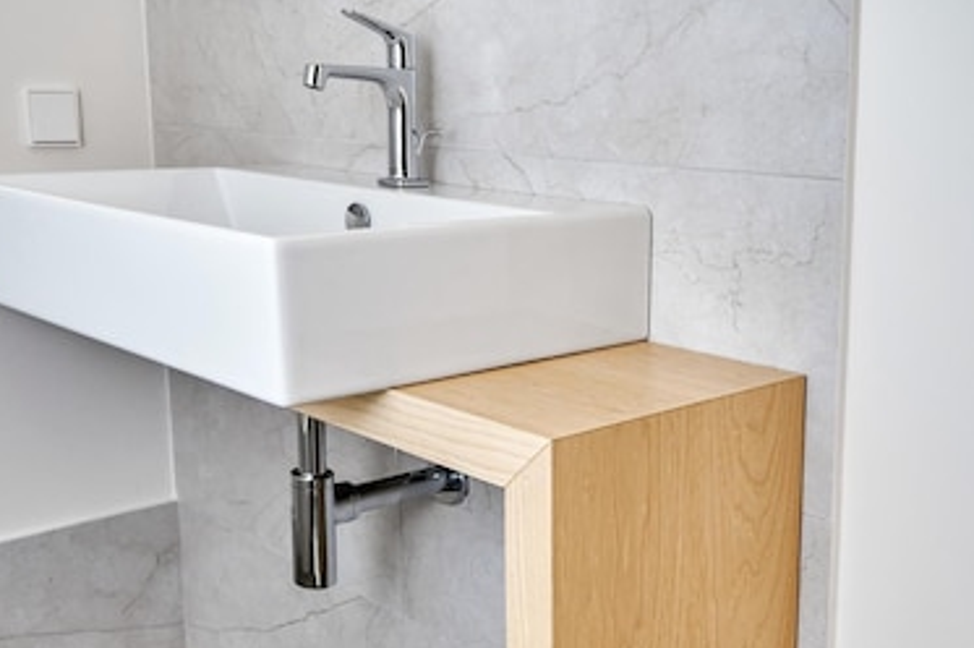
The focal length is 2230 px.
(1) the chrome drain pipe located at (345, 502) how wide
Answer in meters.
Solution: 0.180
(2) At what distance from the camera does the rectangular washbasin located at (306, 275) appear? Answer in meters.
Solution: 1.884
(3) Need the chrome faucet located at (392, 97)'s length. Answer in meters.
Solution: 0.186
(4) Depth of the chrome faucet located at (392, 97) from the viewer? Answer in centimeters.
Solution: 227.4
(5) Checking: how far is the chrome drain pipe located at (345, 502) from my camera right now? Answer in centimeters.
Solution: 229.2
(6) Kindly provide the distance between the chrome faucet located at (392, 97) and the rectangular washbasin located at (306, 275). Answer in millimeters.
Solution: 461
